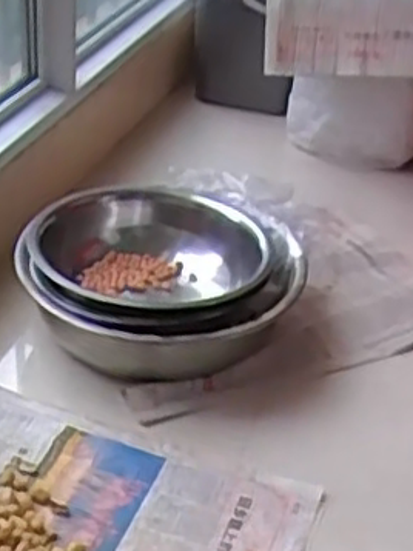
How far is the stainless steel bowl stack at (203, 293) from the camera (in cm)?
119.2
